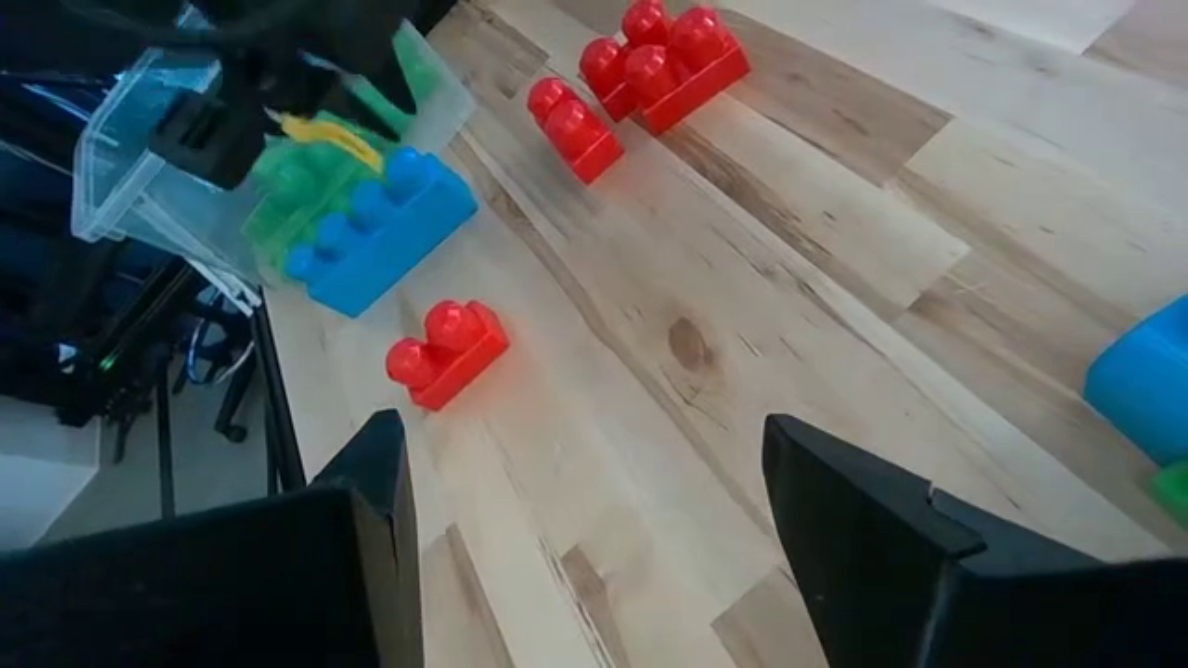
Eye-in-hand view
Find the distance between the red block near (x=435, y=368) and the camera.
about 33.5 centimetres
The red block near (x=435, y=368) — how wide is it in reality?
about 4.1 centimetres
For a 3.2 centimetres opening, is the blue block near (x=411, y=206) narrow enough? True or false?
false
What would a ruler say the red block near (x=435, y=368) is, lengthwise?
about 6.0 centimetres
How much does the blue block near (x=411, y=206) measure along its longest side?
about 12.4 centimetres
